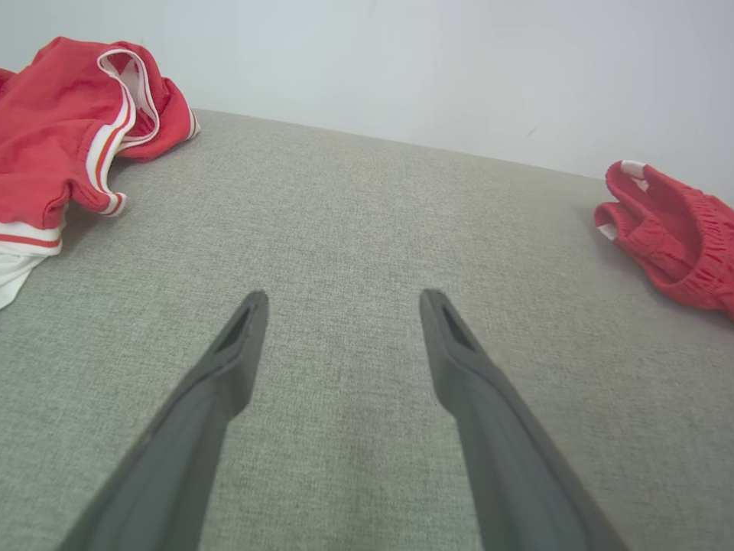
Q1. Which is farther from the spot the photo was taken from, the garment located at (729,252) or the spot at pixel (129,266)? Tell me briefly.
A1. The garment located at (729,252) is the more distant one.

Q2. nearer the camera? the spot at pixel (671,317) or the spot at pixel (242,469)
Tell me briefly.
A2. The spot at pixel (242,469) is closer to the camera.

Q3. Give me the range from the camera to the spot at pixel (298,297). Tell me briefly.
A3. About 20.0cm.

